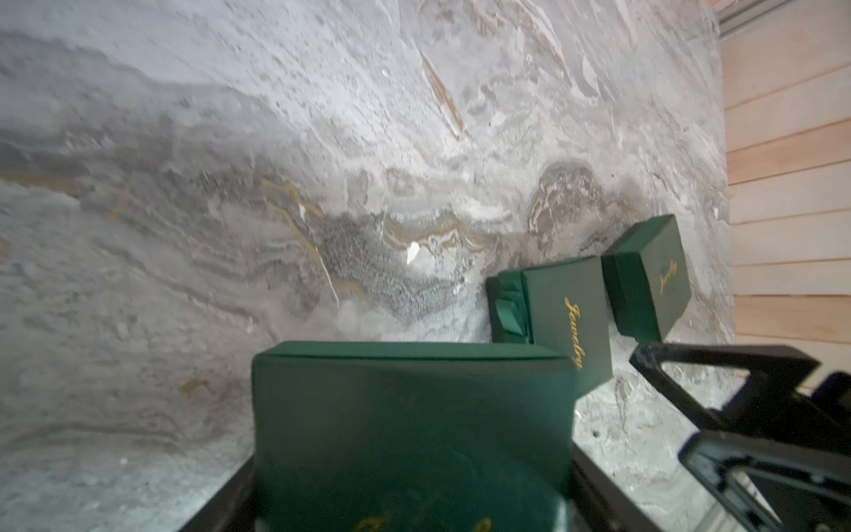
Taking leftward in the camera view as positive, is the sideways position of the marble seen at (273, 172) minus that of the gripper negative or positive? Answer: Positive.
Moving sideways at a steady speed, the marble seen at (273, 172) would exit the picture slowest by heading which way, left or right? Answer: Right.
